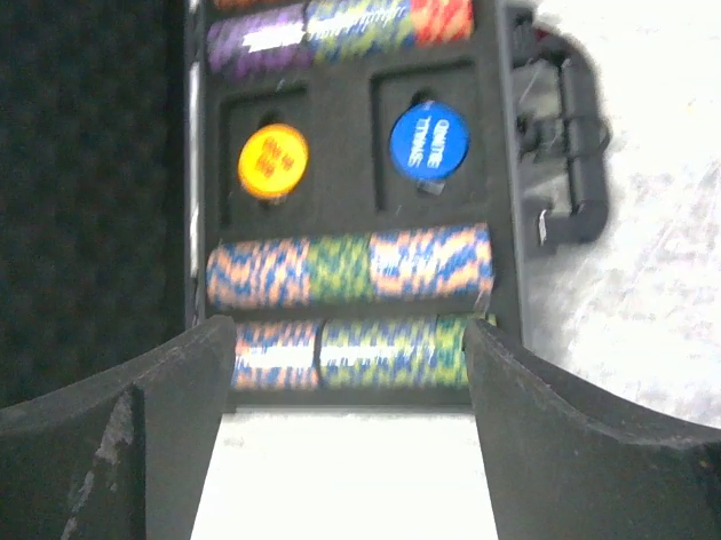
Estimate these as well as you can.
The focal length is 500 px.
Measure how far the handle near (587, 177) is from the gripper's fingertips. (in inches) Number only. 8.8
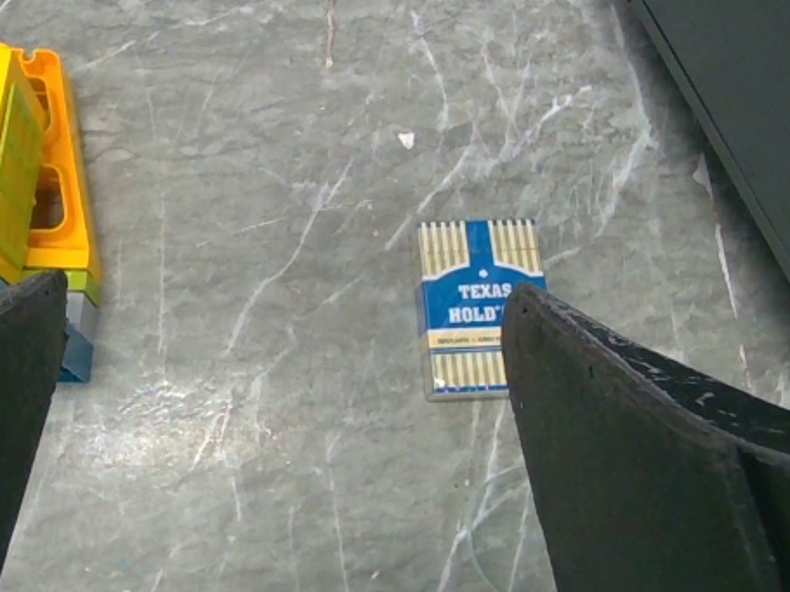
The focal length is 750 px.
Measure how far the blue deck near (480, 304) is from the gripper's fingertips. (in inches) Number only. 9.9
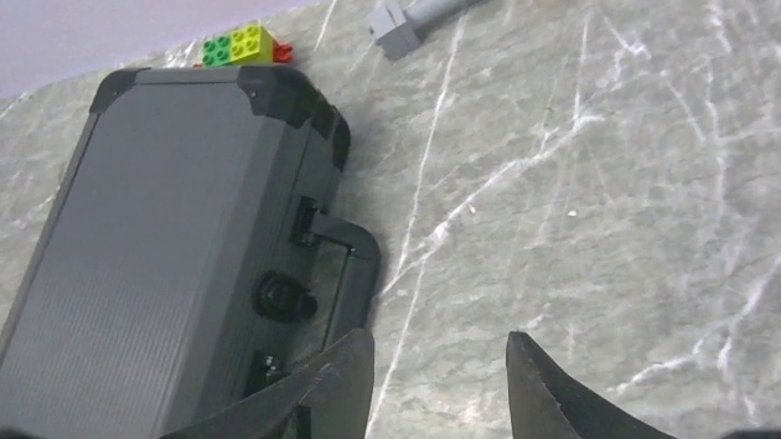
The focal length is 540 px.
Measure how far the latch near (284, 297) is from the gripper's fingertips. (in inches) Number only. 10.7
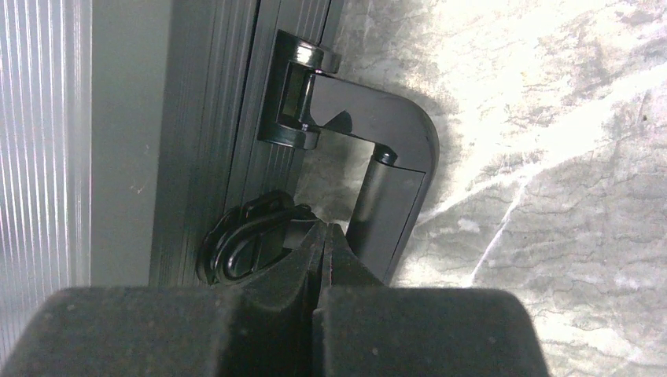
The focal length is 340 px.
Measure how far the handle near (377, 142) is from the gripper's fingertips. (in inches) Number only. 1.9
